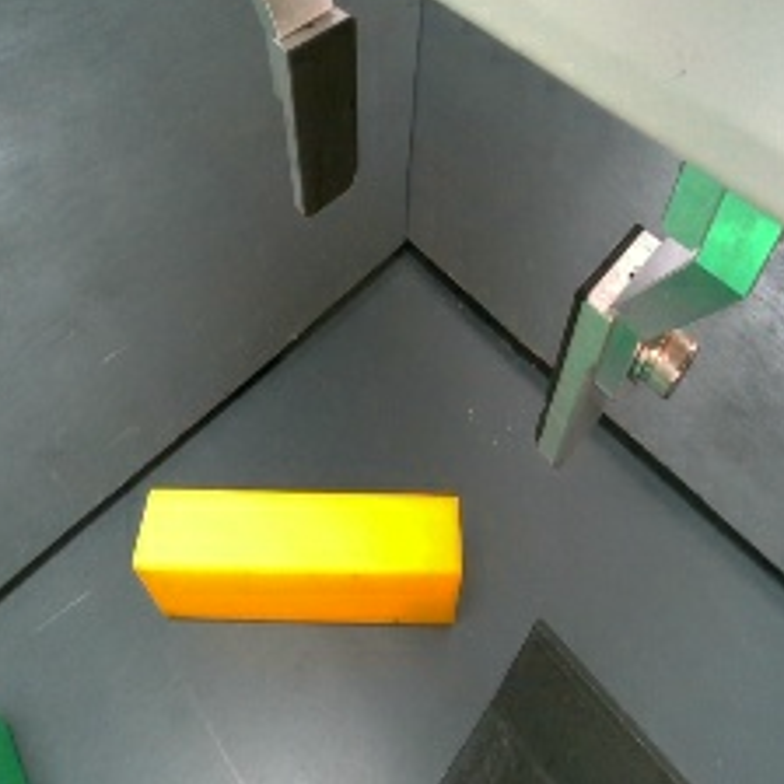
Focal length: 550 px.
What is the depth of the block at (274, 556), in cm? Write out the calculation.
Physical span ~ 14.9 cm
Edges: (134, 556), (460, 556)
Apparent span = 460 - 134 = 326 px
Distance from the camera = focal length * physical span / apparent span = 550 * 14.9 / 326 = 25.1 cm
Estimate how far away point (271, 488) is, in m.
0.322
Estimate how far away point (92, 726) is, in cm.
26.1
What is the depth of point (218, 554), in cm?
25.0
